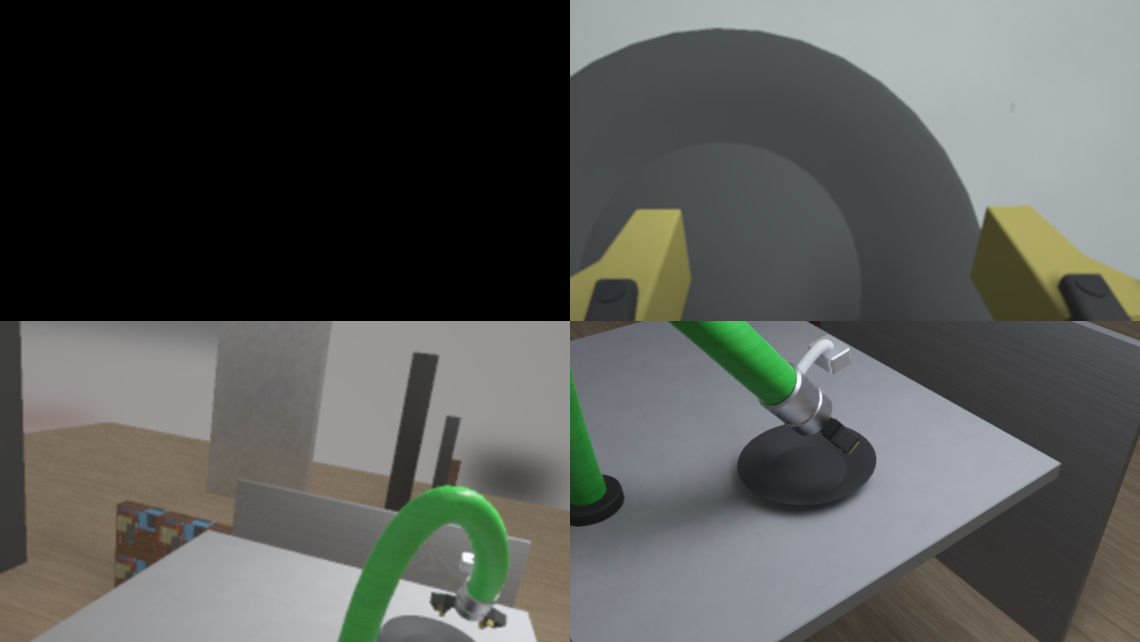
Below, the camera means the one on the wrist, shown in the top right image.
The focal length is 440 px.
What is the depth value of the surface at (570, 184)? Tell me briefly.
Answer: Roughly 6.5 inches from the viewpoint.
For this image, determine the depth of the plate @ (771, 224). Tell me briefly.
Answer: Somewhere near 6.9 inches.
What's the depth of the surface at (683, 214) in this frame? Tell me briefly.
Answer: Its depth is about 6.8 inches.
What depth does the camera see the surface at (599, 55) at? Tell me briefly.
Answer: Estimated at 7.3 inches.
Tell me the distance from the viewpoint to the surface at (583, 37). Tell me briefly.
Answer: The depth is 7.3 inches.
which one closer to camera, the surface at (958, 207) or the surface at (834, 5)? Tell me briefly.
Answer: Should be the surface at (958, 207).
Measure the surface at (570, 184) to the surface at (953, 295), straight line. Tell me briefly.
Answer: The distance is about 6.1 inches.
